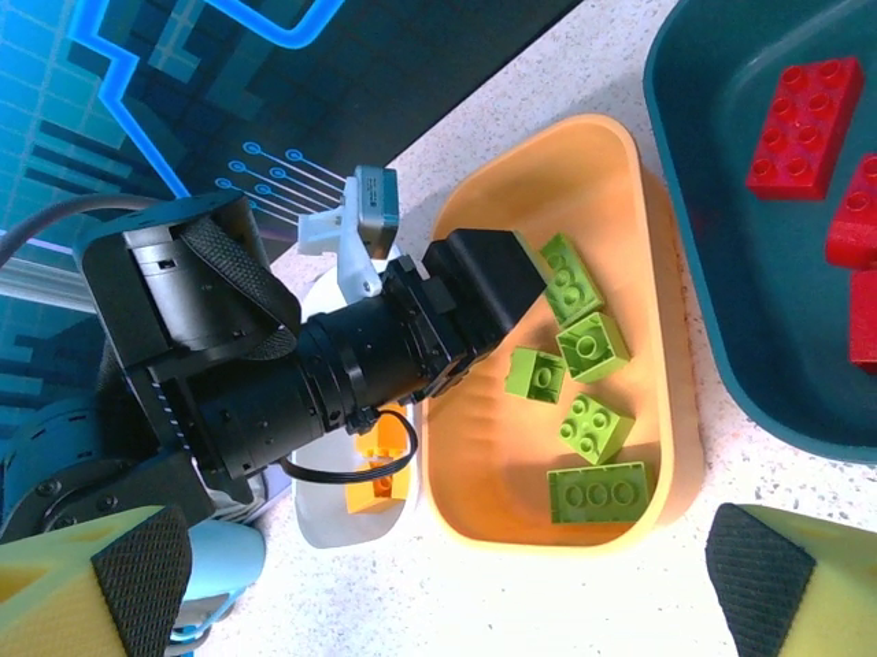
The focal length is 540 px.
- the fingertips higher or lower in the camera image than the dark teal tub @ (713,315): Lower.
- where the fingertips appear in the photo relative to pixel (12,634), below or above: Above.
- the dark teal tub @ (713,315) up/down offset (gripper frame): 2 centimeters down.
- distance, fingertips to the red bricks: 27 centimeters.
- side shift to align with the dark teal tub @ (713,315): 11 centimeters right.
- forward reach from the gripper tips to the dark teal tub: 14 centimeters.
